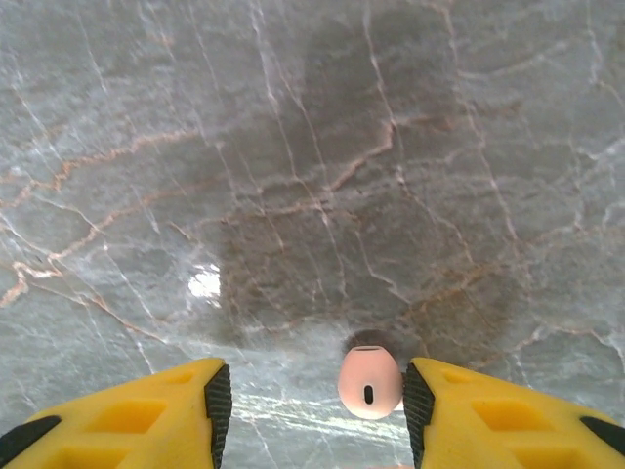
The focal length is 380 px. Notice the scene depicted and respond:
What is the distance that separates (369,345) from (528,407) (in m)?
0.04

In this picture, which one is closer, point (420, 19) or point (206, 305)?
point (420, 19)

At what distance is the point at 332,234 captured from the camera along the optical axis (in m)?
0.09

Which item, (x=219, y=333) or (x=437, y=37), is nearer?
(x=437, y=37)

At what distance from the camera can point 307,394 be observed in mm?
106

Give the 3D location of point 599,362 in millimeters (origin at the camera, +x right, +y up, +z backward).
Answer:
(67, -31, -89)

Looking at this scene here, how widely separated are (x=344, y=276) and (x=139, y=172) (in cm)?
5.4

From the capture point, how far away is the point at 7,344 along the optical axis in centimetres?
11.7

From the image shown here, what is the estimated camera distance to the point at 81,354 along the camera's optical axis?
114 mm

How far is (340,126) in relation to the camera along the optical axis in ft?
0.26

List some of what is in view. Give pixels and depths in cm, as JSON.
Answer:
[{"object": "pale pink earbud", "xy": [369, 383], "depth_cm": 9.2}, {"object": "table", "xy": [293, 195], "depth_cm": 8.6}]

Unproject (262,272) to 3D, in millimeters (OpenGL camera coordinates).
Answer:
(-13, -10, -94)

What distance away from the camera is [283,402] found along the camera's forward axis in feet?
0.35

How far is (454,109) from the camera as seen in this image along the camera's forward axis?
74 mm

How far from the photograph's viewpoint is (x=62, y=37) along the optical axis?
0.08 meters

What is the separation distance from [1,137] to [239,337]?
0.250 ft

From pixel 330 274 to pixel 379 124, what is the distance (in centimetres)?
3.6
